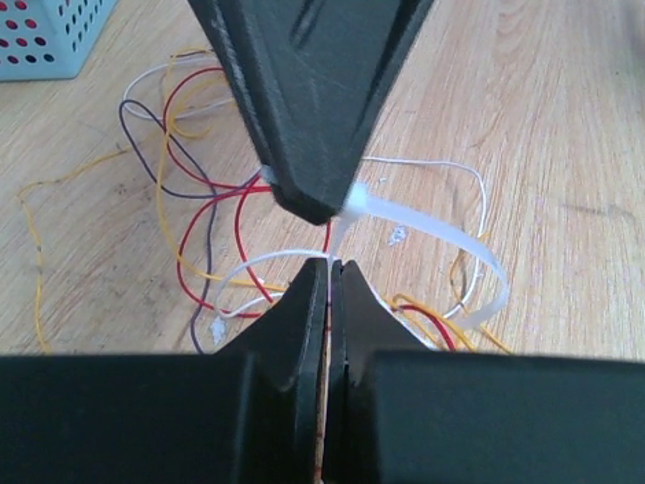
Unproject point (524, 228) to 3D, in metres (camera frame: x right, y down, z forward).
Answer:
(0.121, -0.008, 0.319)

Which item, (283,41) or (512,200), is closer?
(283,41)

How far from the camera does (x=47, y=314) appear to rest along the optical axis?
0.975ft

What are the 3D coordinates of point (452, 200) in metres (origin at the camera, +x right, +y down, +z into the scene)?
(0.081, -0.026, 0.336)

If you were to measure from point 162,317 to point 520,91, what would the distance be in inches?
11.97

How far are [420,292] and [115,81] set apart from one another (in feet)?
1.014

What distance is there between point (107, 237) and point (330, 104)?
254 mm

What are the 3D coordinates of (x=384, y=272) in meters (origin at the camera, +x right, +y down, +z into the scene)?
(0.035, 0.017, 0.304)

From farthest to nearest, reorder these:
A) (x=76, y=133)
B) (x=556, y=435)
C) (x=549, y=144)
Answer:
(x=76, y=133), (x=549, y=144), (x=556, y=435)

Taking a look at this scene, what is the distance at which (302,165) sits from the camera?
4.35 inches

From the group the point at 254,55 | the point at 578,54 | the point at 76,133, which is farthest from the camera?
the point at 578,54

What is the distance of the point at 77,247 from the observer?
0.326 metres

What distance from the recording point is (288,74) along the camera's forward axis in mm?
112

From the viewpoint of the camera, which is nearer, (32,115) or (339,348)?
(339,348)

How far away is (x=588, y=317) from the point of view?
281 millimetres

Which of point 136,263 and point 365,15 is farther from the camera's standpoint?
point 136,263

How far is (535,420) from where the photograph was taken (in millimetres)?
32

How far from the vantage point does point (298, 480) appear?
0.216ft

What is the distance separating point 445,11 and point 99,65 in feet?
1.021

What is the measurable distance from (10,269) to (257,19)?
27.7cm

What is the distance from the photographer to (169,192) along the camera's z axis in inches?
13.86

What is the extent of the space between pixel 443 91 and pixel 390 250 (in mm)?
161

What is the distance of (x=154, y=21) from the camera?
0.494m
